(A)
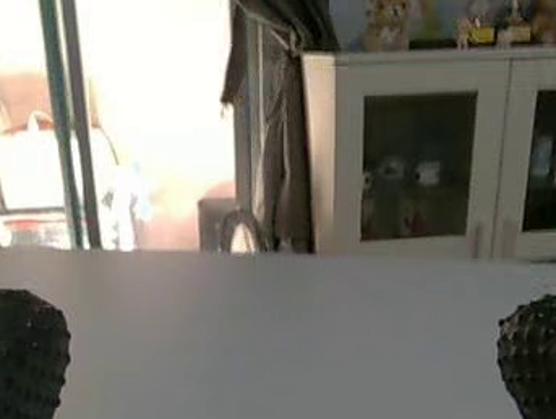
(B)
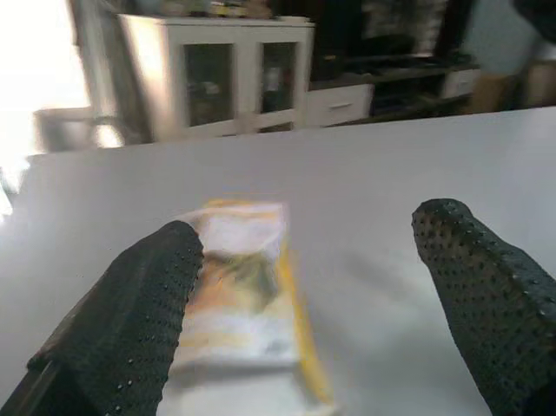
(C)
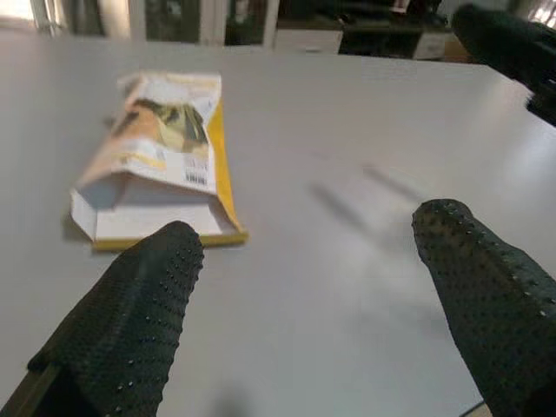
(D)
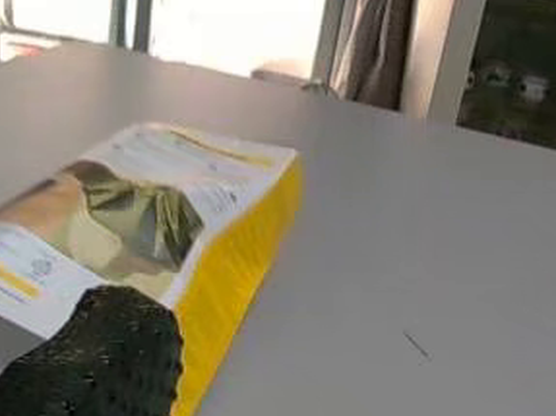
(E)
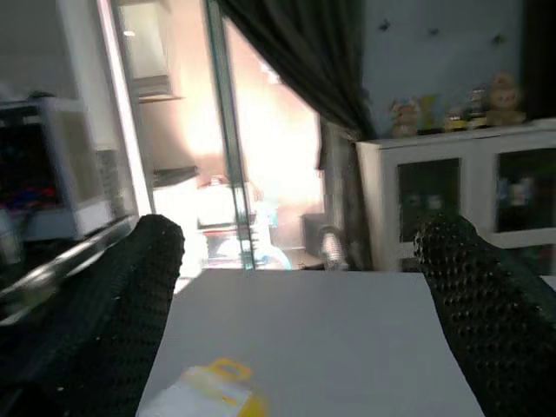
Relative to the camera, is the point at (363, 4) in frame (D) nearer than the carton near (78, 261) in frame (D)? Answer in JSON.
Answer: {"answer": false}
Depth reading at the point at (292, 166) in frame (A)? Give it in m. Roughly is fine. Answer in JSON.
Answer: {"answer_m": 1.4}
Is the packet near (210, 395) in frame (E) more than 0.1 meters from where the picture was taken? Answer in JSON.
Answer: {"answer": true}
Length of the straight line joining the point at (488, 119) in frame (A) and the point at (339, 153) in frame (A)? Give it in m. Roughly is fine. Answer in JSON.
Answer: {"answer_m": 0.3}
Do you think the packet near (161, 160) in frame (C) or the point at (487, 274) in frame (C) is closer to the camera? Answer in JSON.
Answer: {"answer": "point at (487, 274) in frame (C)"}
